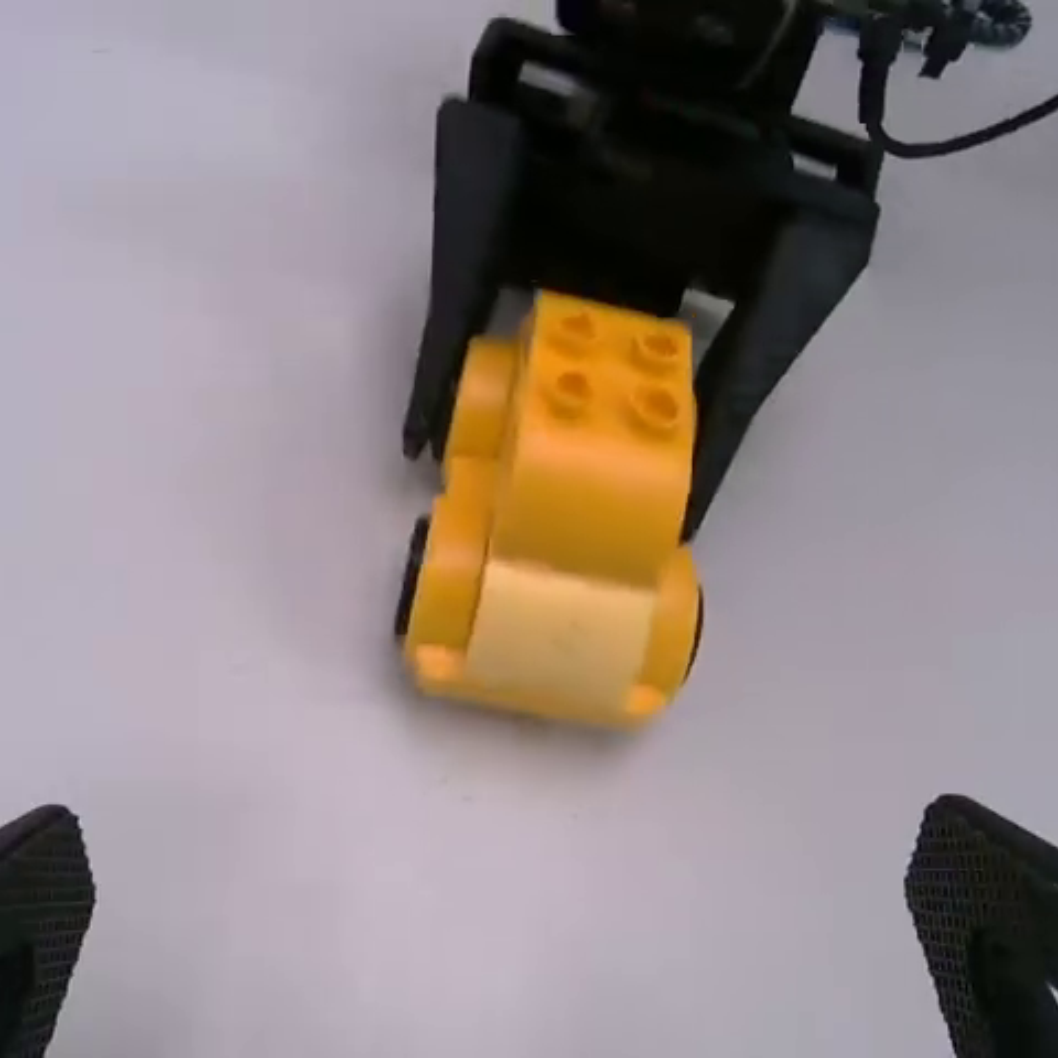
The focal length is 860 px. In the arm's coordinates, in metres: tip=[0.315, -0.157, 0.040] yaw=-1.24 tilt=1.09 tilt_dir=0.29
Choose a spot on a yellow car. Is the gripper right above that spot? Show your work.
Yellow car: pixel (596, 472)
Going straight down, the gripper lands at: (464, 975)
Offset right in the image ≈ 0.018 m
Offset up in the image ≈ 0.070 m
Image right, in the arm's axes = (cos(yaw), sin(yaw)) = (cos(-1.24), sin(-1.24)) = (0.325, -0.946)
Image up, in the arm's axes = (-sin(yaw), cos(yaw)) = (0.946, 0.325)
Move = offset right · image right + offset up · image up = 0.018 · (0.325, -0.946) + 0.070 · (0.946, 0.325) = (0.072, 0.006) m
New position = tip + move = (0.315, -0.157) + (0.072, 0.006) = (0.387, -0.151) m
Length of the move = √(0.072² + 0.006²) = 0.072 m
Lined up (within 0.02 m)? 0.072 ≥ 0.02, so no
